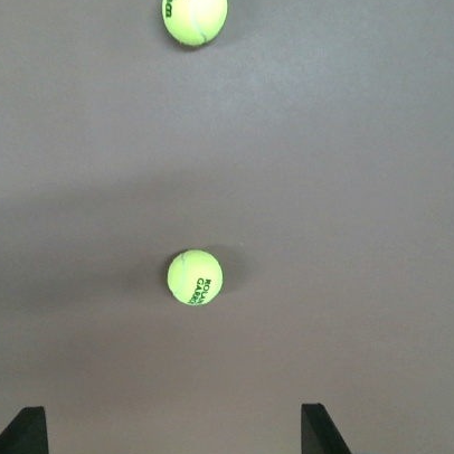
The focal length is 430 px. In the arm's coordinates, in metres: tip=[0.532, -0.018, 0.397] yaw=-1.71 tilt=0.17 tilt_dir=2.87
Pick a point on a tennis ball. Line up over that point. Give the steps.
Tennis ball: pixel (194, 7)
Going straight down, the gripper lands at: (197, 212)
Offset right in the image ~ 0.000 m
Offset up in the image ~ 0.220 m
Image right, in the arm's axes = (cos(yaw), sin(yaw)) = (cos(-1.71), sin(-1.71)) = (-0.139, -0.990)
Image up, in the arm's axes = (-sin(yaw), cos(yaw)) = (0.990, -0.139)
Move = offset right * image right + offset up * image up = 0.000 * (-0.139, -0.990) + 0.220 * (0.990, -0.139) = (0.218, -0.031) m
Goal = tip + move = (0.532, -0.018) + (0.218, -0.031) = (0.750, -0.049) m
Distance to move = sqrt(0.218**2 + (-0.031)**2) = 0.220 m
Lined up before the move (within 0.02 m)? 0.220 >= 0.02, so no
